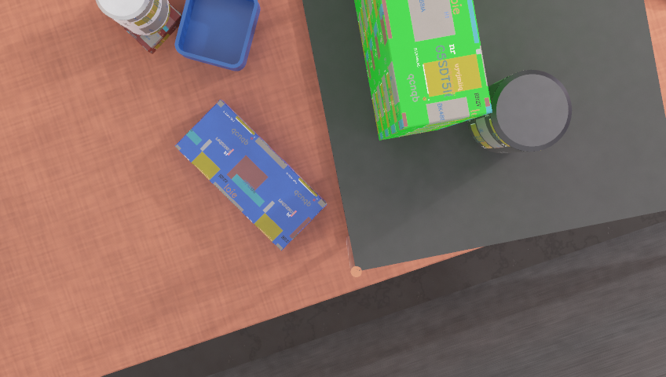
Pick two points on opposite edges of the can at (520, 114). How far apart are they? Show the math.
Actual size ≈ 6.3 cm
Endpoints: (503, 79), (537, 150)
Apparent size = sqrt((537 - 503)^2 + (150 - 79)^2) = 79 px
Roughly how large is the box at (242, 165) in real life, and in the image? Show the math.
Actual size ≈ 19.5 cm
Endpoints: (198, 122), (304, 226)
Apparent size = sqrt((304 - 198)^2 + (226 - 122)^2) = 148 px
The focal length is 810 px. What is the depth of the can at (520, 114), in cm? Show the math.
Distance from the camera = focal length * actual size / apparent size = 810 * 6.3 / 79 = 64.6 cm
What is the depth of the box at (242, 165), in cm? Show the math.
Distance from the camera = focal length * actual size / apparent size = 810 * 19.5 / 148 = 106.7 cm
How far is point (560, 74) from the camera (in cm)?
77.4
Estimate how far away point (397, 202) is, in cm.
77.7
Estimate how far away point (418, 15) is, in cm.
50.7
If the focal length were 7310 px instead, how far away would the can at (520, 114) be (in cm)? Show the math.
Distance from the camera = focal length * actual size / apparent size = 7310 * 6.3 / 79 = 582.9 cm
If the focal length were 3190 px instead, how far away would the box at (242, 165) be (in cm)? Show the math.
Distance from the camera = focal length * actual size / apparent size = 3190 * 19.5 / 148 = 420.3 cm
